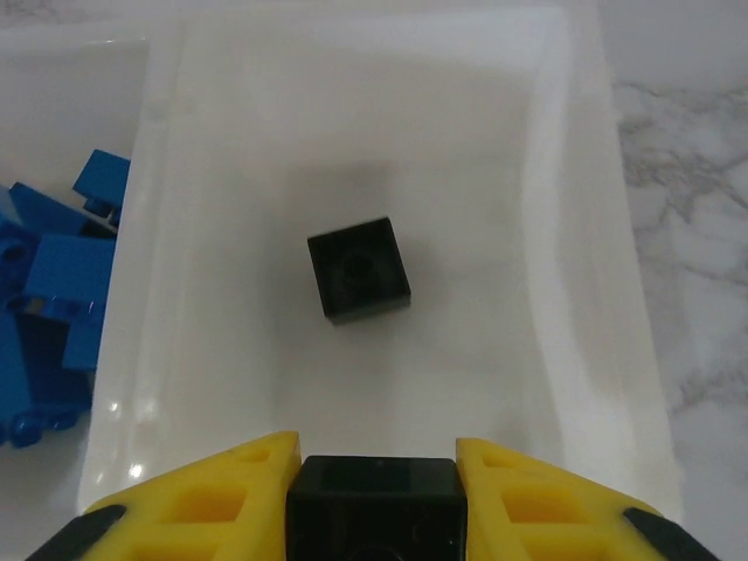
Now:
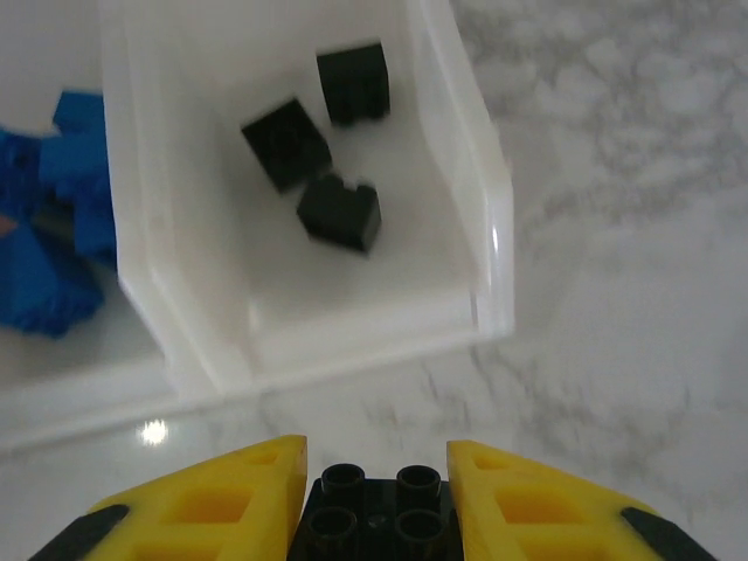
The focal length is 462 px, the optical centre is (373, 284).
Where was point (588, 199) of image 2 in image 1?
[739, 379]
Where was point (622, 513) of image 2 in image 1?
on the gripper
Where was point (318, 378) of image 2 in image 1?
out of view
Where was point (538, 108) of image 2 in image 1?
[668, 246]
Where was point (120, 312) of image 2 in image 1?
hidden
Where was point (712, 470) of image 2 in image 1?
out of view
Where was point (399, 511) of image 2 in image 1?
on the gripper
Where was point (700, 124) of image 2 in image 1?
out of view
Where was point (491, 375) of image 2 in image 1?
out of view
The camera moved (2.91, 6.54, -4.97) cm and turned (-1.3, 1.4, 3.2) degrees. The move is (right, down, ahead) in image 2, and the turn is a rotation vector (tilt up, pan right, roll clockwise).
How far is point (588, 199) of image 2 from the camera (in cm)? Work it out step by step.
In image 1: (739, 379)
Lens distortion: small
Without the rotation = (739, 379) rotated by (1.3, -1.4, -3.2) degrees = (724, 347)
Disparity in y = 347 − 199 = 148 px
Pixels from centre = 347 − 284 = 63 px
Depth = (focal length × move down − pixels from centre × move ahead) / disparity = (462 × 6.54 − 63 × (-4.97)) / 148 = (3021.48 − (-313.11)) / 148 = 3334.59 / 148 = 22.5 cm
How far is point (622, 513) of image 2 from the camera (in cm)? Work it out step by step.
In image 1: it moves with the camera, so can't triangulate
Estimated depth ≈ 6.2 cm
